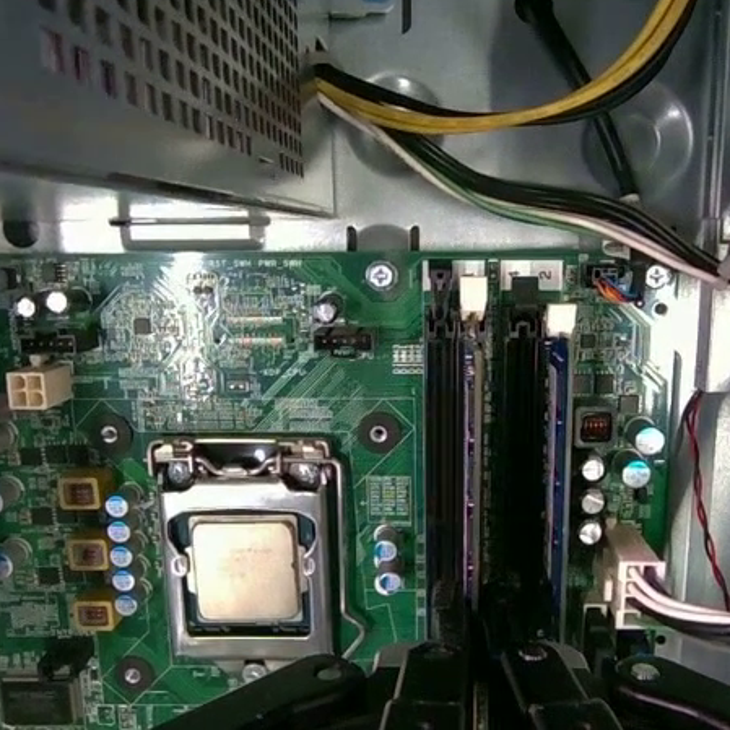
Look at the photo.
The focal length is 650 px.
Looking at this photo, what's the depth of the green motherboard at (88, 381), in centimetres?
17.7 cm
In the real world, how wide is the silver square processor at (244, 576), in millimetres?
31 mm
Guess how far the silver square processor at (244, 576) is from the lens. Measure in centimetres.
18.1 cm
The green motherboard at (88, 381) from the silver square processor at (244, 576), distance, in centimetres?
7.0 cm
